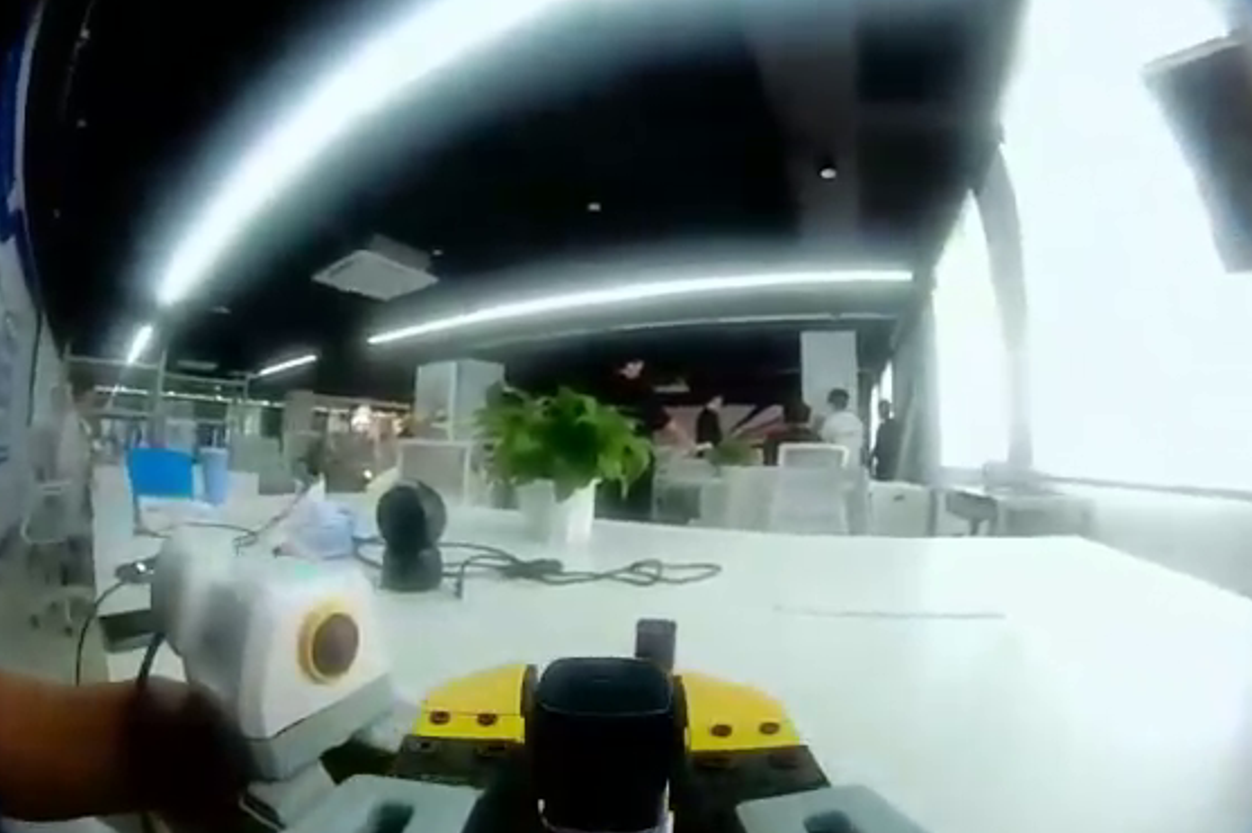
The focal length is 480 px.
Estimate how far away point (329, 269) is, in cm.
326.8
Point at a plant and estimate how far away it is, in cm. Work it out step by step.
Pixel: (568, 440)
Opposite edges: (492, 446), (645, 440)
Size in pixels = sqrt((645 - 492)**2 + (446 - 440)**2) = 153 px
Real size ~ 31.0 cm
Distance = focal length * real size / size in pixels = 480 * 31.0 / 153 = 97.3 cm
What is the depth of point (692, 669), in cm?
37.3
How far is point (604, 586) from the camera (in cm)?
64.6
